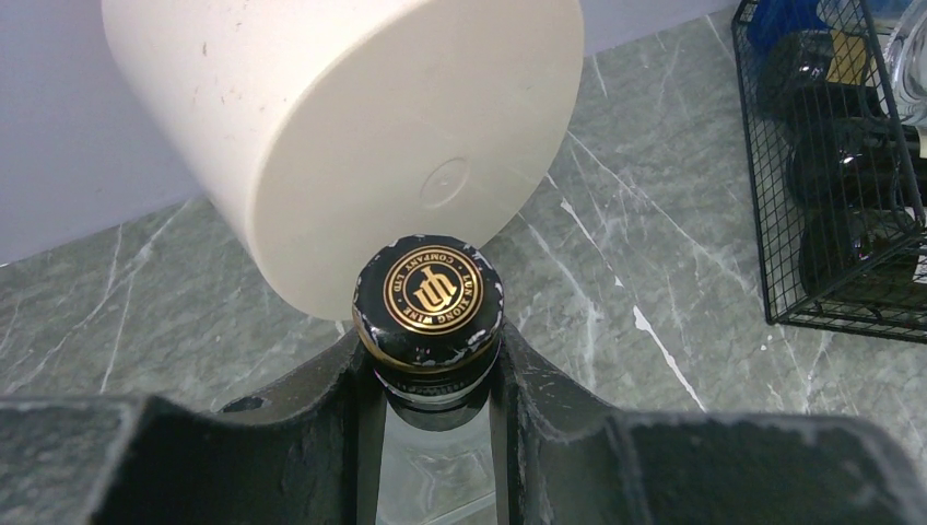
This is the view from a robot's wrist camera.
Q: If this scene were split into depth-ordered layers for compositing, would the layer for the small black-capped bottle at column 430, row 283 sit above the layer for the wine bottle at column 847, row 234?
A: yes
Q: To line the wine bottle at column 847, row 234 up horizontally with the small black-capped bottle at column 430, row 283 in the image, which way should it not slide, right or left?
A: right
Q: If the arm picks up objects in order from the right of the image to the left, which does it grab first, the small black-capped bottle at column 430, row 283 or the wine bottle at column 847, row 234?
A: the wine bottle
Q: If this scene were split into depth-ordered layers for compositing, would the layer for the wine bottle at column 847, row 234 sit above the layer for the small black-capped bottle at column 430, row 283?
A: no
